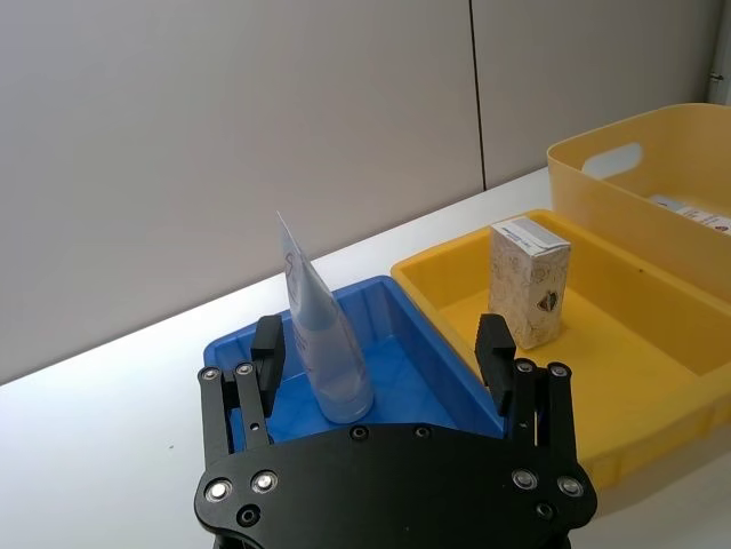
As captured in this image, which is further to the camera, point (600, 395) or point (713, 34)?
point (713, 34)

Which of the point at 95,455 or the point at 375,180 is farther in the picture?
the point at 375,180

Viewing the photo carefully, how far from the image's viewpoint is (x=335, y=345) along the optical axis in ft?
0.99

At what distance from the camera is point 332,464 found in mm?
111

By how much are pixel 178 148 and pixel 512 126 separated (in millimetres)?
468

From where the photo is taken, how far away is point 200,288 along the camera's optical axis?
1.825 feet

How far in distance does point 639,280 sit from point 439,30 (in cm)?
38.2

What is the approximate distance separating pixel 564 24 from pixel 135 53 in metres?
0.55

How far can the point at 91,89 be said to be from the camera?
41.3 cm

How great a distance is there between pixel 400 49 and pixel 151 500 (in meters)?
0.53

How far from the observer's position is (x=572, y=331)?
40.4 cm

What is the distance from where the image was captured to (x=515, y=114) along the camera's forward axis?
0.66 metres

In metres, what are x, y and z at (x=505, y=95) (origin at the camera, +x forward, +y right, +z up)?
(0.636, 0.201, 0.256)

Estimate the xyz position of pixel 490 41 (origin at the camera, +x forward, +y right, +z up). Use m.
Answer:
(0.585, 0.165, 0.307)

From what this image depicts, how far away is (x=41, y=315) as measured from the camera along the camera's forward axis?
482 mm

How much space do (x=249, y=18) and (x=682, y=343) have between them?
1.586 feet

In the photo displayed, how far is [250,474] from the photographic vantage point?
11.0cm

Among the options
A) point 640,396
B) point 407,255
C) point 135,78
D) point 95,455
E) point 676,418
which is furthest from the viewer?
point 407,255

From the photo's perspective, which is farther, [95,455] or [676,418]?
[95,455]

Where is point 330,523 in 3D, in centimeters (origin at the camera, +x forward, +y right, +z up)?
(9.8, -0.7, -5.4)

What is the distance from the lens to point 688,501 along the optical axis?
27.8cm

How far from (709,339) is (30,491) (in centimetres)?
52.6

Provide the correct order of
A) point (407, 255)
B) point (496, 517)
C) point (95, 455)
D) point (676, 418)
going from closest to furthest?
point (496, 517)
point (676, 418)
point (95, 455)
point (407, 255)
